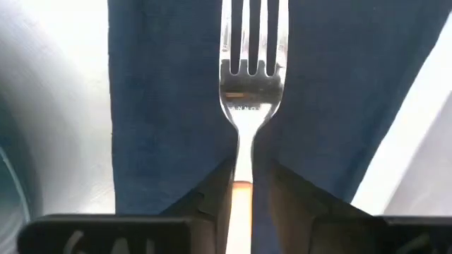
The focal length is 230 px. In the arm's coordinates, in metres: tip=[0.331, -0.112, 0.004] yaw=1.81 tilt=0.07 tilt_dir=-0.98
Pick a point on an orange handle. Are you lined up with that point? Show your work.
Orange handle: pixel (241, 194)
Spot straight below the gripper: (249, 167)
Error right in the image ≈ -0.003 m
Error up in the image ≈ -0.013 m
Image right, in the arm's axes = (cos(yaw), sin(yaw)) = (cos(1.81), sin(1.81)) = (-0.237, 0.972)
Image up, in the arm's axes = (-sin(yaw), cos(yaw)) = (-0.972, -0.237)
Move = error right · image right + error up · image up = -0.003 · (-0.237, 0.972) + (-0.013) · (-0.972, -0.237) = (0.013, 0.000) m
Goal = tip + move = (0.331, -0.112) + (0.013, 0.000) = (0.344, -0.112) m
Length of the move = √(0.013² + 0.000²) = 0.013 m
Lined up (within 0.02 m)? 0.013 < 0.02, so yes
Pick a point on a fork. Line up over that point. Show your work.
Fork: pixel (252, 86)
Spot straight below the gripper: (249, 167)
Error right in the image ≈ 0.000 m
Error up in the image ≈ 0.038 m
Image right, in the arm's axes = (cos(yaw), sin(yaw)) = (cos(1.81), sin(1.81)) = (-0.237, 0.972)
Image up, in the arm's axes = (-sin(yaw), cos(yaw)) = (-0.972, -0.237)
Move = error right · image right + error up · image up = 0.000 · (-0.237, 0.972) + 0.038 · (-0.972, -0.237) = (-0.037, -0.009) m
Goal = tip + move = (0.331, -0.112) + (-0.037, -0.009) = (0.294, -0.121) m
Length of the move = √((-0.037)² + (-0.009)²) = 0.038 m
Lined up already (within 0.02 m)? 0.038 ≥ 0.02, so no
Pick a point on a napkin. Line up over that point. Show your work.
Napkin: pixel (163, 106)
Spot straight below the gripper: (249, 167)
Error right in the image ≈ -0.039 m
Error up in the image ≈ 0.028 m
Image right, in the arm's axes = (cos(yaw), sin(yaw)) = (cos(1.81), sin(1.81)) = (-0.237, 0.972)
Image up, in the arm's axes = (-sin(yaw), cos(yaw)) = (-0.972, -0.237)
Move = error right · image right + error up · image up = -0.039 · (-0.237, 0.972) + 0.028 · (-0.972, -0.237) = (-0.018, -0.045) m
Goal = tip + move = (0.331, -0.112) + (-0.018, -0.045) = (0.313, -0.157) m
Length of the move = √((-0.018)² + (-0.045)²) = 0.048 m
Lined up already (within 0.02 m)? 0.048 ≥ 0.02, so no
